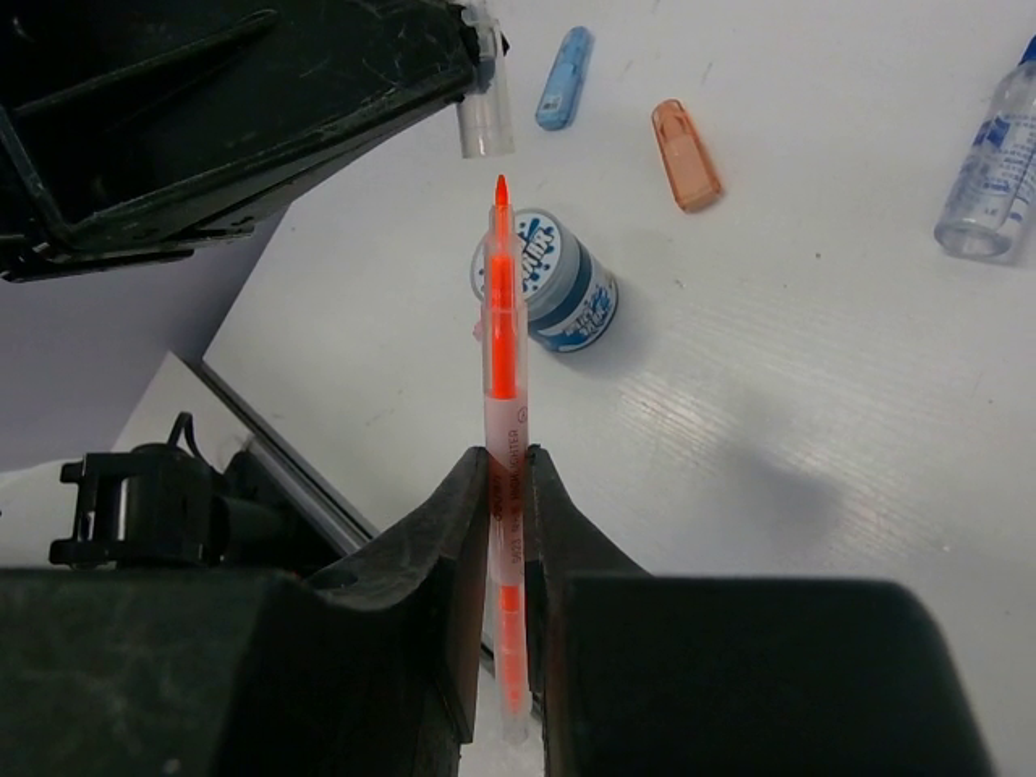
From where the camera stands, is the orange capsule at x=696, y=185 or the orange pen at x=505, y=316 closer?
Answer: The orange pen.
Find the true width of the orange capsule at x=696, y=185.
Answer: 2.5 cm.
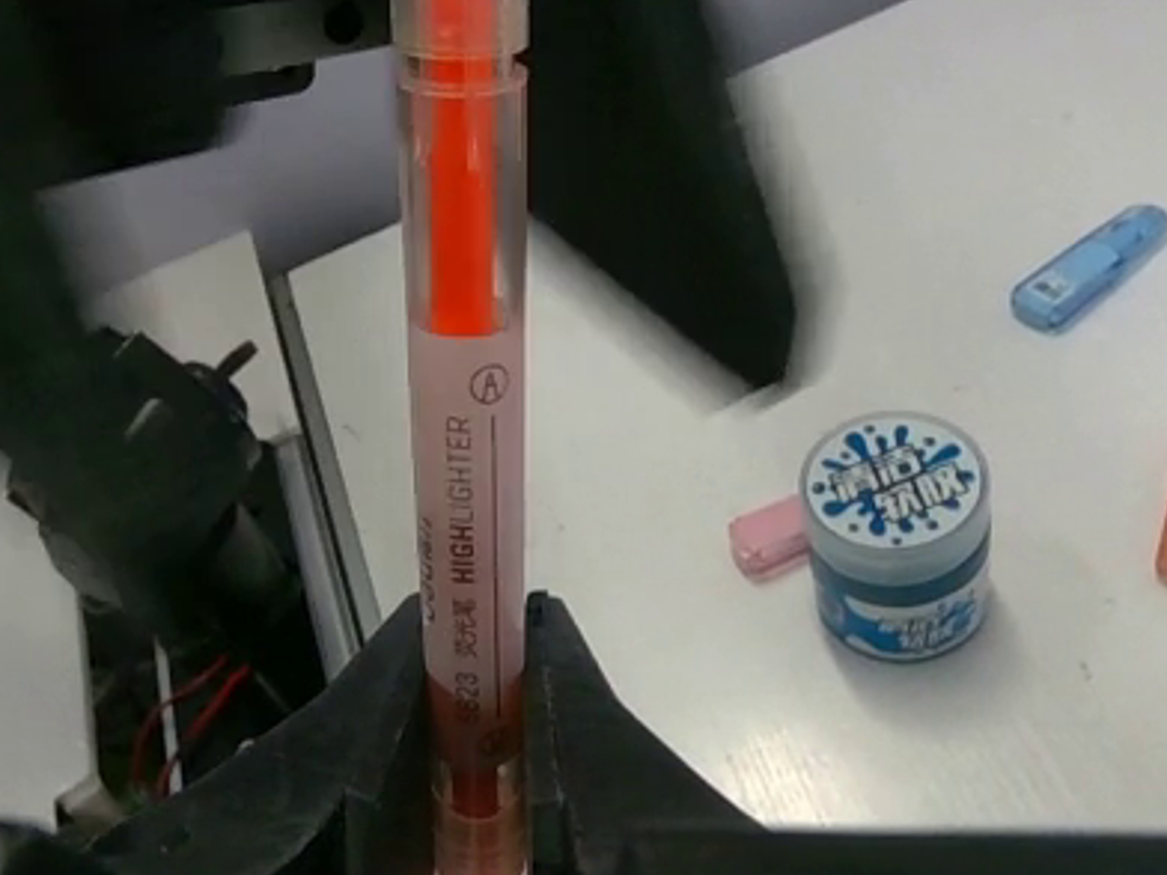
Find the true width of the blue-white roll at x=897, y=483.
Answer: 6.0 cm.
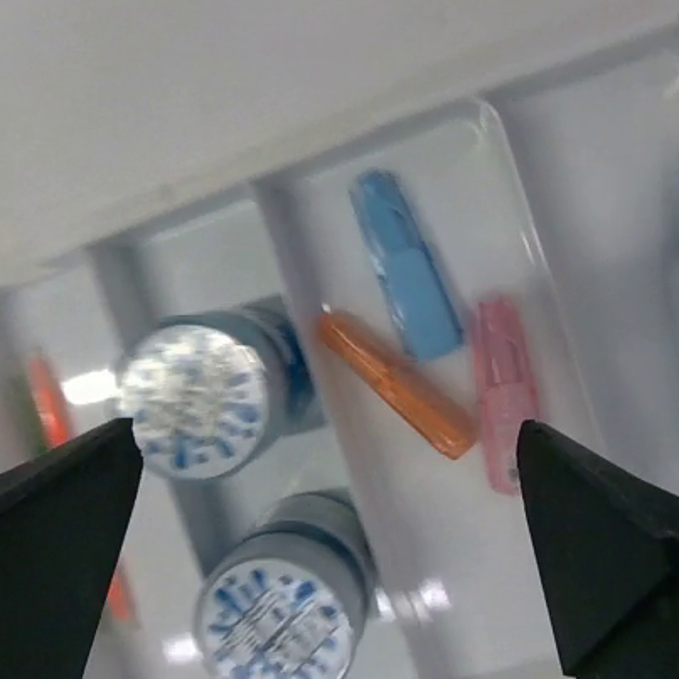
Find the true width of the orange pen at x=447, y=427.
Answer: 2.1 cm.
